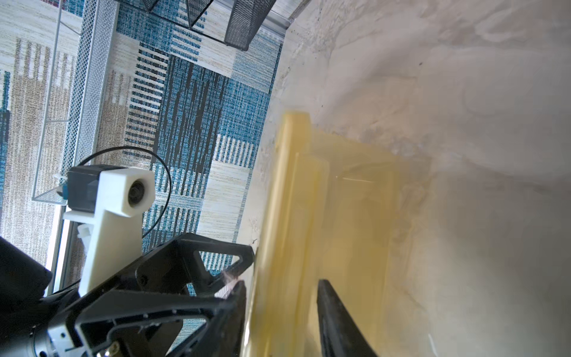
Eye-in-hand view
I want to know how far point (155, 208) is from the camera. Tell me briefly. The camera sees point (155, 208) at a depth of 54.2 centimetres.
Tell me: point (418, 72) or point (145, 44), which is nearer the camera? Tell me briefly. Of point (145, 44) and point (418, 72), the one nearer the lens is point (418, 72).
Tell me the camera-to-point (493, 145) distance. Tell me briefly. In this image, the depth of point (493, 145) is roughly 10.2 centimetres.
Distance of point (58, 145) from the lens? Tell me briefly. The estimated depth of point (58, 145) from the camera is 44.2 centimetres.
